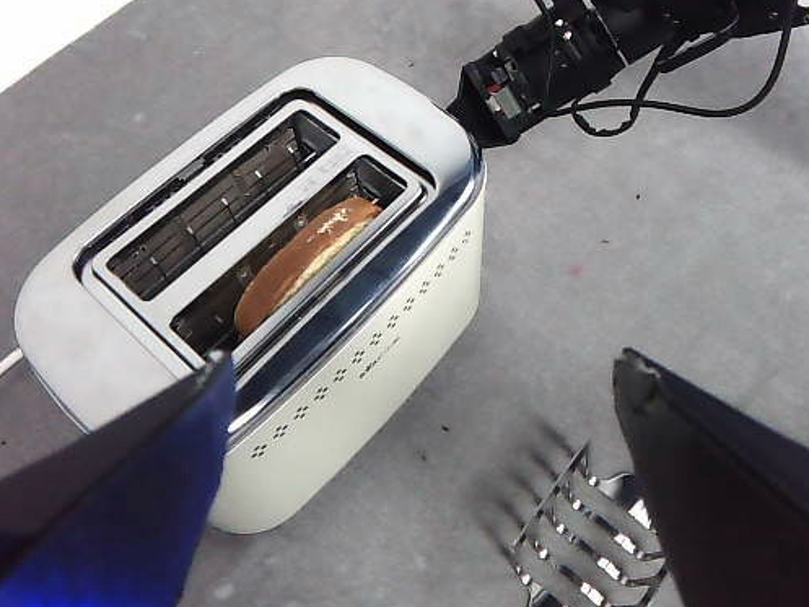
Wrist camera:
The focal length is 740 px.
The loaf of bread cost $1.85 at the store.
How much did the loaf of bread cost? It cost $1.85.
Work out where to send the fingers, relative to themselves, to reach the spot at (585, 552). 100 millimetres to the right / 285 millimetres down / 252 millimetres forward
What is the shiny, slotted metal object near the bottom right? It looks like a metal utensil or rack with several parallel bars, partly hidden by the gripper.
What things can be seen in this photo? There is a toaster with a piece of bread in it, a slotted metal object, a black robot arm with cables, and gripper fingers on a gray surface.
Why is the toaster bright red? The toaster isn't red; it's a cream or off-white color with a shiny metal trim.
